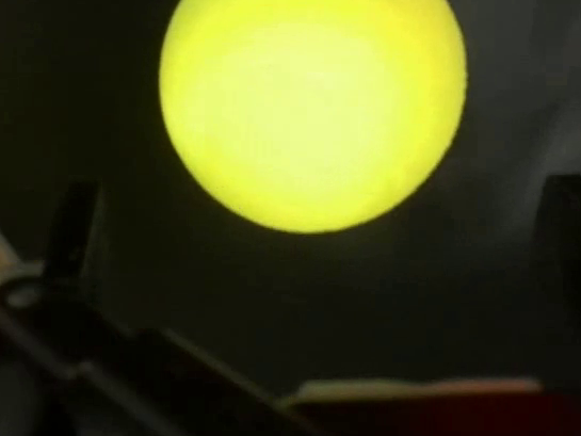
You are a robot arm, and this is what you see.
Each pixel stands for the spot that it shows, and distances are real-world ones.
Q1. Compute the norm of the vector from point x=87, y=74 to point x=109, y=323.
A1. About 9.3 cm.

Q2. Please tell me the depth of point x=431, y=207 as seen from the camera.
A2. The depth is 21.0 cm.

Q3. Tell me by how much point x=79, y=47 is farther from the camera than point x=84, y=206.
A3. Just about 3.3 cm.

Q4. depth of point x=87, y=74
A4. Roughly 17.7 cm.

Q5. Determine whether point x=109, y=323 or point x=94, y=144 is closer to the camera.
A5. That would be point x=109, y=323.

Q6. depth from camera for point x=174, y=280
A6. Estimated at 18.3 cm.

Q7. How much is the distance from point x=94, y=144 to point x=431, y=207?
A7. It comes to 8.9 cm.

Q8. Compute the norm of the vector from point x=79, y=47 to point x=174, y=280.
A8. ~5.8 cm

